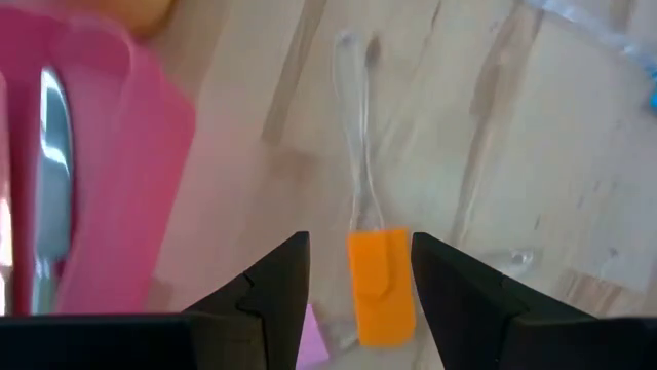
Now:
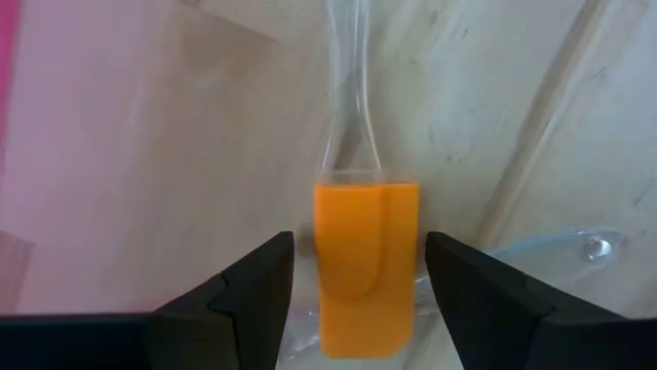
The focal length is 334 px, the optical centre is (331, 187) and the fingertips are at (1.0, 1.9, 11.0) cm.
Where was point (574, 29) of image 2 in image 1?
[478, 130]
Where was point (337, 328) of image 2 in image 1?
[366, 323]
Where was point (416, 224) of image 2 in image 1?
[407, 250]
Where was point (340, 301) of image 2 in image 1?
[366, 305]
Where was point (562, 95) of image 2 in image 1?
[478, 172]
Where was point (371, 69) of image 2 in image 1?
[373, 164]
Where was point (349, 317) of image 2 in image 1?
[374, 311]
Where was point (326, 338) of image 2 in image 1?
[361, 331]
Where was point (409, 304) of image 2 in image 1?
[410, 304]
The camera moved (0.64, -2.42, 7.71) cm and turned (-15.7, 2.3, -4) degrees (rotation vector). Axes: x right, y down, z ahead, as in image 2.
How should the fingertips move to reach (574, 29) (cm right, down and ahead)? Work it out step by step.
In image 1: (478, 130)
Lens distortion: small
Without the rotation = (478, 130) rotated by (15.7, -2.3, 4) degrees = (481, 42)
Disparity in x = 481 − 574 = -93 px
Pixels from centre = 481 − 331 = 150 px
Depth = (focal length × move right − pixels from centre × move ahead) / disparity = (334 × 0.64 − 150 × 7.71) / (-93) = (213.76 − 1156.5) / (-93) = -942.74 / (-93) = 10.1 cm
Right of the camera = (x − centre x) × depth / focal length = (574 − 331) × 10.1 / 334 = 7.3 cm
Down from the camera = (y − centre y) × depth / focal length = (29 − 187) × 10.1 / 334 = -4.8 cm
Offset = (right, down, depth) − fingertips = (7.3, -4.8, 10.1) − (1.0, 1.9, 11.0) = (6.3, -6.7, -0.9) cm
If I closed now, would that point be between the fingertips? no
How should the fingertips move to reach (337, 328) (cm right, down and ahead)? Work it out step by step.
In image 1: (366, 323)
Lens distortion: small
Without the rotation = (366, 323) rotated by (15.7, -2.3, 4) degrees = (345, 226)
Disparity in y = 226 − 328 = -102 px
Pixels from centre = 226 − 187 = 39 px
Depth = (focal length × move down − pixels from centre × move ahead) / disparity = (334 × (-2.42) − 39 × 7.71) / (-102) = (-808.28 − 300.69) / (-102) = -1108.97 / (-102) = 10.9 cm
Right of the camera = (x − centre x) × depth / focal length = (337 − 331) × 10.9 / 334 = 0.2 cm
Down from the camera = (y − centre y) × depth / focal length = (328 − 187) × 10.9 / 334 = 4.6 cm
Offset = (right, down, depth) − fingertips = (0.2, 4.6, 10.9) − (1.0, 1.9, 11.0) = (-0.8, 2.7, -0.1) cm
If I closed now, would that point be between the fingertips? no
